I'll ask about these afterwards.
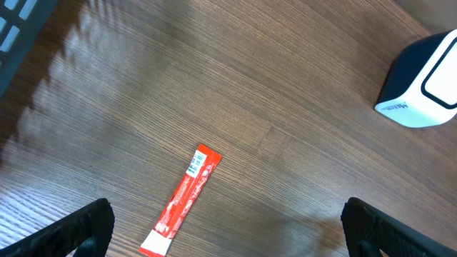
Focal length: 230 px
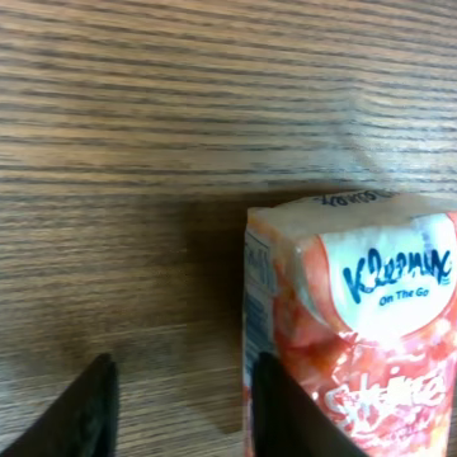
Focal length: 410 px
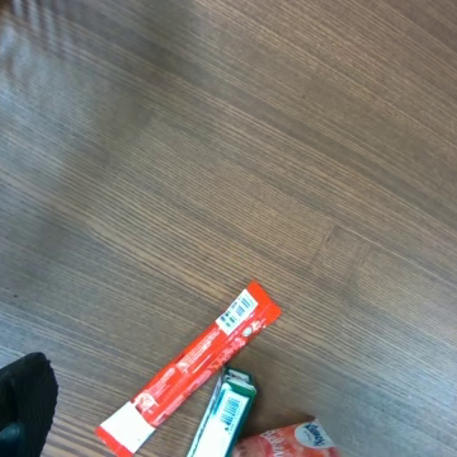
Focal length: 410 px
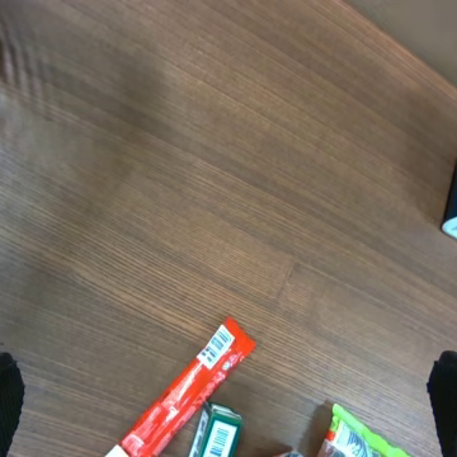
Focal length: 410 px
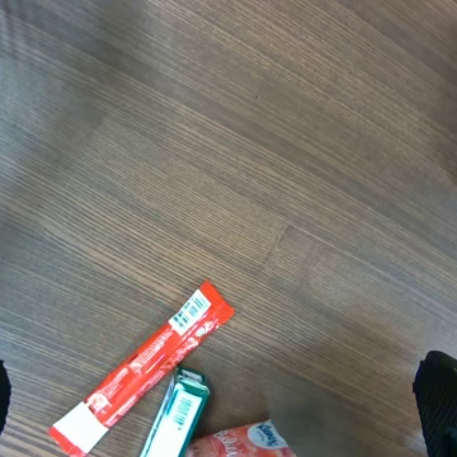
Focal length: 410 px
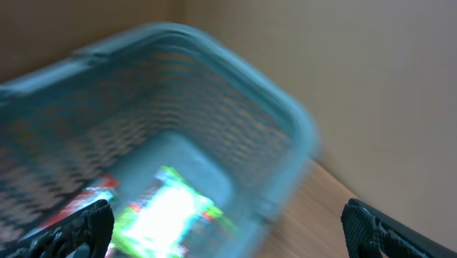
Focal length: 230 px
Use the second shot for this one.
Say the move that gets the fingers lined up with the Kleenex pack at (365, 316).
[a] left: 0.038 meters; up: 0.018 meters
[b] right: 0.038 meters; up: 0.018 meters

b

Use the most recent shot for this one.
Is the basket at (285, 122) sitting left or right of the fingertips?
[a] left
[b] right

b

